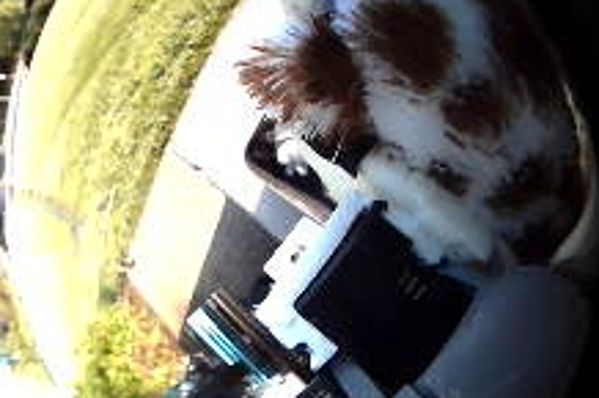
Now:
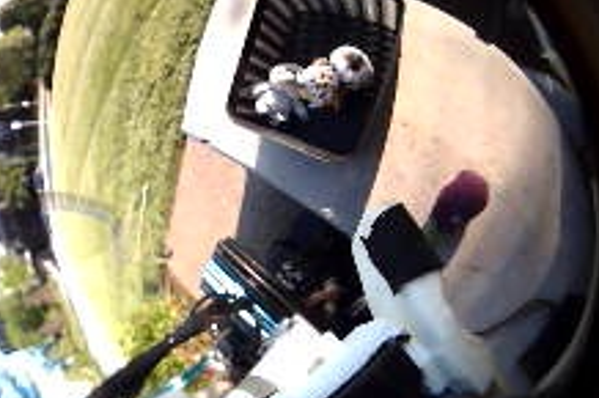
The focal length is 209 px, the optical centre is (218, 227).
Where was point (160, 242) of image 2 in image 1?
[123, 251]
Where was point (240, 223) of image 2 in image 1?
[212, 246]
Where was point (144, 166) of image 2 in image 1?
[114, 167]
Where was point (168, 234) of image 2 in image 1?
[133, 243]
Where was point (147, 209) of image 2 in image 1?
[111, 214]
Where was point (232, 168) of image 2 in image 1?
[211, 188]
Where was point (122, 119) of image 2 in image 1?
[97, 113]
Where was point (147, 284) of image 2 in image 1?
[104, 291]
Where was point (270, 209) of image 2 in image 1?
[246, 236]
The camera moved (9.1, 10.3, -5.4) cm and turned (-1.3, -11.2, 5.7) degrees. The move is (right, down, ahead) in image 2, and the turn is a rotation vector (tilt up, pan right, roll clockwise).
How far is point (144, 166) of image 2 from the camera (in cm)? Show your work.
Same point in image 1: (114, 167)
Lens distortion: too large to triangulate
Depth ≈ 206.2 cm
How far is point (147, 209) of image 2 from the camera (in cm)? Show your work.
Same point in image 1: (111, 214)
Lens distortion: too large to triangulate
Depth ≈ 221.9 cm
